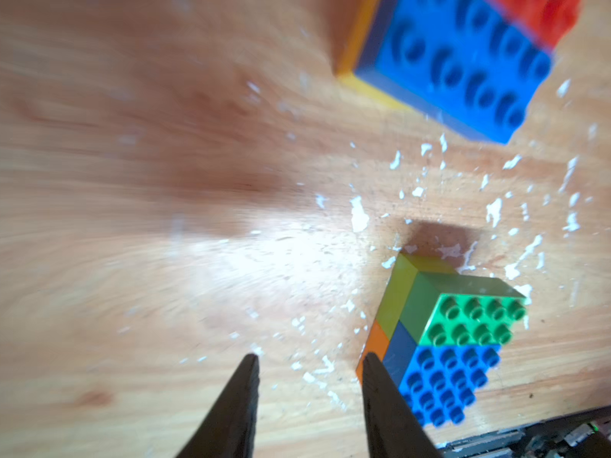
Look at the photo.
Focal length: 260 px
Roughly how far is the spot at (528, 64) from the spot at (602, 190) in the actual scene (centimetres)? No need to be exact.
17

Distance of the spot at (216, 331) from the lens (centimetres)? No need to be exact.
15

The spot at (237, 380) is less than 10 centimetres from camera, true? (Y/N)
Y.

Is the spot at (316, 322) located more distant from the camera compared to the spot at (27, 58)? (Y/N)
Y.

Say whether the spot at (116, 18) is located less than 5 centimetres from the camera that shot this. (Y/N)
N.

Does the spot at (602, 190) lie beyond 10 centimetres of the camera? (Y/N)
Y.

